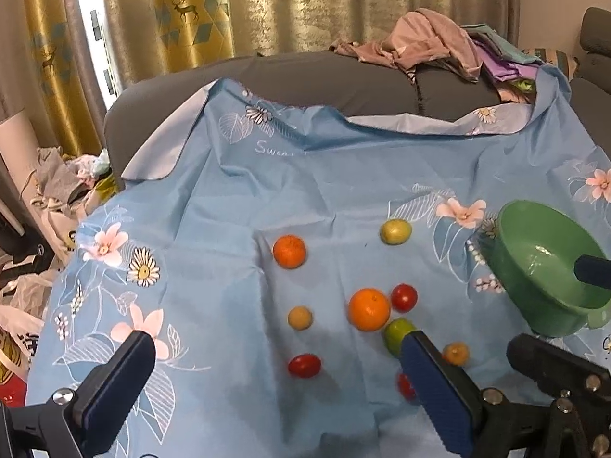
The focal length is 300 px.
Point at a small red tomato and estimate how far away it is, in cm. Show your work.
Location: (303, 366)
Opposite edges: (287, 366), (321, 366)
Span in the image = 321 - 287 = 34 px
True span ≈ 3.2 cm
Distance from the camera = focal length * true span / span in the image = 300 * 3.2 / 34 = 28.2 cm
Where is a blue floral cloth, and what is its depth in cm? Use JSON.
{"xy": [233, 457], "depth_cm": 21.3}
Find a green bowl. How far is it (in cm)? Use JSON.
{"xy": [533, 261], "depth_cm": 32.6}
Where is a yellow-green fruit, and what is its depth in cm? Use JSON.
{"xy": [396, 231], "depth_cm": 37.7}
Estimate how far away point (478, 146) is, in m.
0.569
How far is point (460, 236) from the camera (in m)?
0.347
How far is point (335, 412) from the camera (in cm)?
24.1
